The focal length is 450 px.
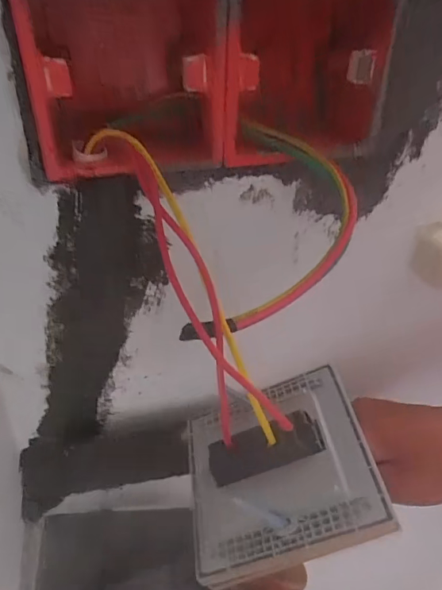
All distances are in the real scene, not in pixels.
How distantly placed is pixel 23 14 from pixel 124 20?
1.89 inches

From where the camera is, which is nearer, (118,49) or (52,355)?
(118,49)

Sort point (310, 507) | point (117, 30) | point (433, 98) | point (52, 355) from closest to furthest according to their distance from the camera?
point (310, 507)
point (117, 30)
point (433, 98)
point (52, 355)

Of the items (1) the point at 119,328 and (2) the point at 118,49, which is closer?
(2) the point at 118,49

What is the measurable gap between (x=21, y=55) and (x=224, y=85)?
0.086 metres

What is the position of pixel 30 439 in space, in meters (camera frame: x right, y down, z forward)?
(-0.136, 0.103, 0.312)

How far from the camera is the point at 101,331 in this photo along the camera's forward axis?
27.7cm

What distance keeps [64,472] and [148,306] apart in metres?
0.160

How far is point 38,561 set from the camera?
1.094ft

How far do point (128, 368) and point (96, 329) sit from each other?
0.134ft

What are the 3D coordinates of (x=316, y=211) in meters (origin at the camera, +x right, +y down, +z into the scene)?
(0.056, -0.048, 0.272)

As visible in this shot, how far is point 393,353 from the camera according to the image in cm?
37.4

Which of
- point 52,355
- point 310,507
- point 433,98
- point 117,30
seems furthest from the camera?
point 52,355

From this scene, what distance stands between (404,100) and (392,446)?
0.208m

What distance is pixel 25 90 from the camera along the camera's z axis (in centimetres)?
19.7

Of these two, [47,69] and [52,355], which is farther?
[52,355]

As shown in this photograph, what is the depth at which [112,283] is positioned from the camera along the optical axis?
260mm

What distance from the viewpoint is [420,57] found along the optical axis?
236mm

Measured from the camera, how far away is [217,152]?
233 mm

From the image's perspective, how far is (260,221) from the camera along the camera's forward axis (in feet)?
0.869

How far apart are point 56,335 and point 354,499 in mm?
187

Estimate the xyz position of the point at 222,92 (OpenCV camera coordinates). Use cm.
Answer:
(0.0, -9.1, 21.1)

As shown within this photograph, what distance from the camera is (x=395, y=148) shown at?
261 mm
